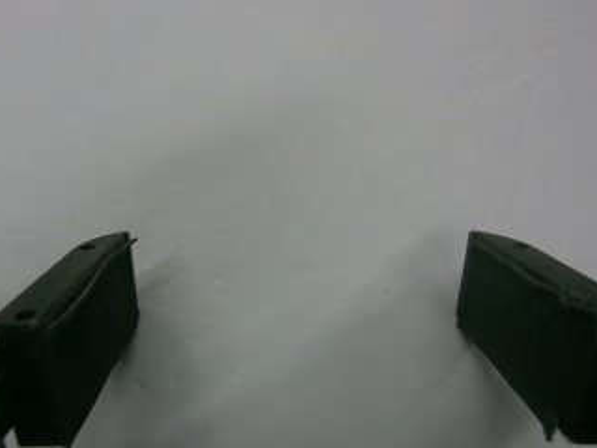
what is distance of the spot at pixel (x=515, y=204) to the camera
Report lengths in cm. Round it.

The depth at the spot at pixel (x=515, y=204) is 12 centimeters.

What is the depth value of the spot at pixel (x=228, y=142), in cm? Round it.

From the look of it, the spot at pixel (x=228, y=142) is 12 centimeters from the camera.

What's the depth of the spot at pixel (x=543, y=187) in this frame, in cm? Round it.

From where the picture was taken, the spot at pixel (x=543, y=187) is about 13 centimeters away.

